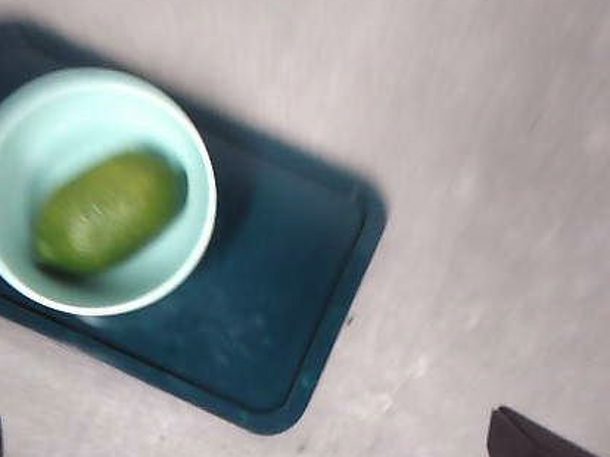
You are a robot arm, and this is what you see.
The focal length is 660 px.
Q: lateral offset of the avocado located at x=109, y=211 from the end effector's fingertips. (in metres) 0.068 m to the left
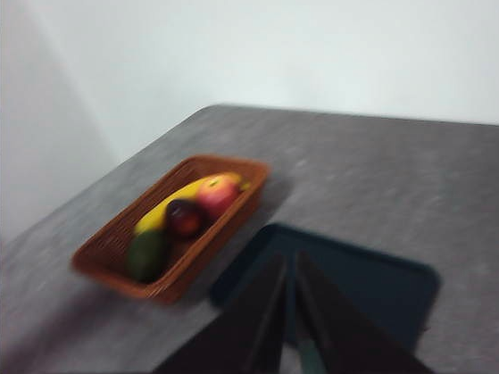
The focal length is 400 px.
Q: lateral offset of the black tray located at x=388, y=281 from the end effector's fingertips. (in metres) 0.123 m to the right
